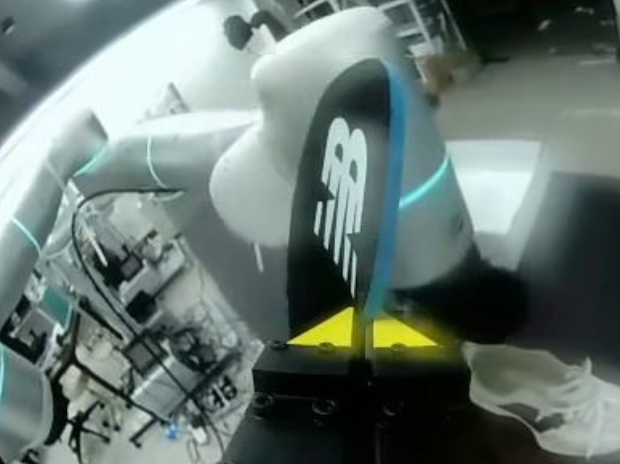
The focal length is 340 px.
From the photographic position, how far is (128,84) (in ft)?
12.337

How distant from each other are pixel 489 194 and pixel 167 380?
6.447ft

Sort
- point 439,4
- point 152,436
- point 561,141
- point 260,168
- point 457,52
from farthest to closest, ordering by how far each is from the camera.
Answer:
point 457,52 → point 439,4 → point 152,436 → point 561,141 → point 260,168

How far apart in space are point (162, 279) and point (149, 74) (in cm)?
268.4

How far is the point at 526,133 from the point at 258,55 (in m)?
3.911

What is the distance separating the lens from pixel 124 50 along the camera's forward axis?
3.604m

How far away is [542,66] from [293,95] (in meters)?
3.478

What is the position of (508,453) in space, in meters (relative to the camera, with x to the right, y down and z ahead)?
(0.249, 0.321, 0.332)

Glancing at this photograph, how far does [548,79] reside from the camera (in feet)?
7.219

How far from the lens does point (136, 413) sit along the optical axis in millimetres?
2067

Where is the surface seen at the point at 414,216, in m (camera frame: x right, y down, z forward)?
(0.065, -0.009, 0.207)

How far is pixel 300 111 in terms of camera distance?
0.580 feet

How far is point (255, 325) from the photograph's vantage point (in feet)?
2.810

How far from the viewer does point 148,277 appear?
3.141 m

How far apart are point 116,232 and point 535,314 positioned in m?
4.096

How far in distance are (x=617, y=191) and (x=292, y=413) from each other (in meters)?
0.743

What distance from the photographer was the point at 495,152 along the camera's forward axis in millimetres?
647

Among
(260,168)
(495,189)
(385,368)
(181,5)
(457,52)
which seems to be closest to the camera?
(385,368)

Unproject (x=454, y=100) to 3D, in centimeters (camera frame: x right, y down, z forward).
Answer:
(138.6, -127.9, 289.7)

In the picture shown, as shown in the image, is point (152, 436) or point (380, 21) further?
point (152, 436)

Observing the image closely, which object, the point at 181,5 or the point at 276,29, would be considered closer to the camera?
the point at 181,5

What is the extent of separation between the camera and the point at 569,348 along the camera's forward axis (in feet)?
1.231

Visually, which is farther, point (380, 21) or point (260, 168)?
point (260, 168)
